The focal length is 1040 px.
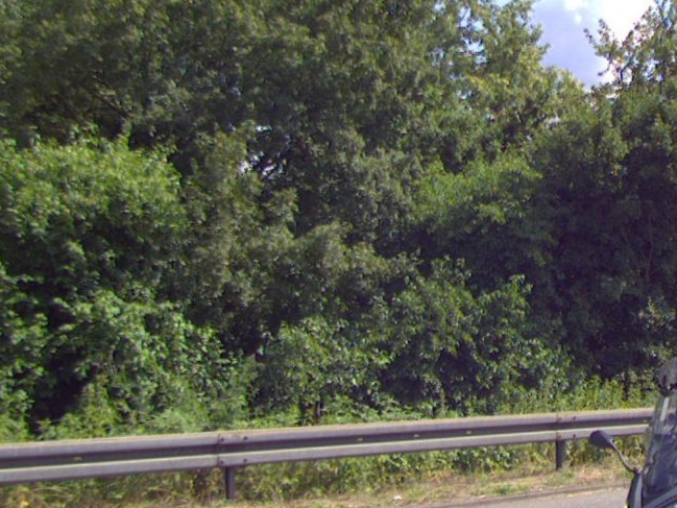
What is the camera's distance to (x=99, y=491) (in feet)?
32.1

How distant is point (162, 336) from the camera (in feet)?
43.9

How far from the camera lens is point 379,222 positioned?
17.7 metres

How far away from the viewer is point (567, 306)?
16719 millimetres

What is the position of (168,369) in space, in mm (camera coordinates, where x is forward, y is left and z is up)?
(13196, 2040, -1389)

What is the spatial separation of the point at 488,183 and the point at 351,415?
6.22 metres

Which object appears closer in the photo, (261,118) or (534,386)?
(534,386)

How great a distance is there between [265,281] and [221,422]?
5193 mm

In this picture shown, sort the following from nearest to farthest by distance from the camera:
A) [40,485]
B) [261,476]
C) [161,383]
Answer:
[40,485]
[261,476]
[161,383]

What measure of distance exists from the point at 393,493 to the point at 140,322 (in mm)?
4768

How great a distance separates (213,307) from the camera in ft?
46.5

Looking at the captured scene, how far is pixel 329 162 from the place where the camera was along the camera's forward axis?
17.8 m

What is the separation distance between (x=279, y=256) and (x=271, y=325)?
37.6 inches

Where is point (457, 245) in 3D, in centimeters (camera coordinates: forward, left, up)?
(1648, -191, 13)

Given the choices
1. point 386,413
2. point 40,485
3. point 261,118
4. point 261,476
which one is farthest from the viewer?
point 261,118

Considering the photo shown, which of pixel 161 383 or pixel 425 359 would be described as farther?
pixel 425 359

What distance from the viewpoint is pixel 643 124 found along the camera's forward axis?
56.2ft

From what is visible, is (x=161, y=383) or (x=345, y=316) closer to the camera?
(x=161, y=383)

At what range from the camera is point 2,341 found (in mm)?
12342

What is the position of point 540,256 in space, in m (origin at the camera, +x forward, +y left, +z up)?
(15.64, -3.10, -0.03)

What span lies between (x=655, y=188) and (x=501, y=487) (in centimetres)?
800

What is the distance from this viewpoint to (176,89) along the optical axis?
1733 cm

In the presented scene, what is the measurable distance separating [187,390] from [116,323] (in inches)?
63.5
